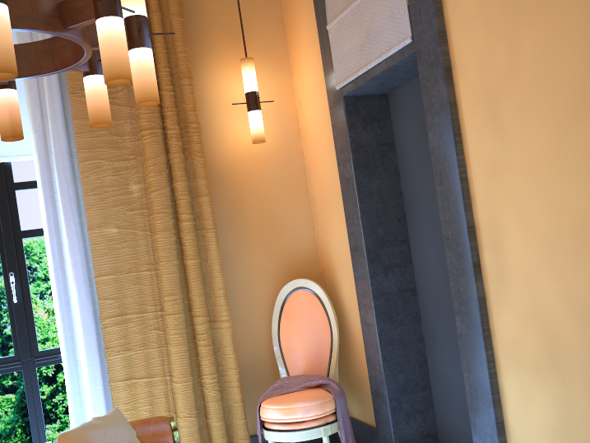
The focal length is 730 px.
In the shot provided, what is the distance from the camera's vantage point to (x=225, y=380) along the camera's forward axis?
4464mm

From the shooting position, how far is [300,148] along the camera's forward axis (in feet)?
16.1

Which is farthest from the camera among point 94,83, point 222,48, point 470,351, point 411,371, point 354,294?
point 222,48

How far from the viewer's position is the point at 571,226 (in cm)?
257

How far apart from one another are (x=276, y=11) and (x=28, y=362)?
2.76 meters

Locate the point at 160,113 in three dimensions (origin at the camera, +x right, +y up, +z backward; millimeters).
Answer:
(-810, 649, -4427)

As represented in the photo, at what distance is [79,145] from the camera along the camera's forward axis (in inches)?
170

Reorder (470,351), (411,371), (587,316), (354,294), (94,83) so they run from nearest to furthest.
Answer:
(587,316) → (94,83) → (470,351) → (411,371) → (354,294)

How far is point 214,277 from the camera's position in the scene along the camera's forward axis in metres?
4.47

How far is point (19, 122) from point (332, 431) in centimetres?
235

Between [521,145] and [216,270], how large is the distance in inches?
88.0

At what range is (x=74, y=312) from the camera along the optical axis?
4249 millimetres

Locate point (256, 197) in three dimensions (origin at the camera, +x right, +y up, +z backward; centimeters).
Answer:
(-25, 16, -479)

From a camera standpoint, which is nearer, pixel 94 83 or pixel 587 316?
pixel 587 316

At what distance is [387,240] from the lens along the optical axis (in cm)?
418

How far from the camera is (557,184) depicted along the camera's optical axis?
2.62 metres

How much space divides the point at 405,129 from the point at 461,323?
1.30 metres

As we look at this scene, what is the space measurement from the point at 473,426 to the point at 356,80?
6.20 feet

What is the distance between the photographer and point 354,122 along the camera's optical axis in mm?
4171

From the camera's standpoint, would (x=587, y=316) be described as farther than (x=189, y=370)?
No

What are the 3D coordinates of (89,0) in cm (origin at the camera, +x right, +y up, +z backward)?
(-65, 70, -236)

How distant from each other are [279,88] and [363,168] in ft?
3.50

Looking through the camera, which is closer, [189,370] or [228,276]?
[189,370]
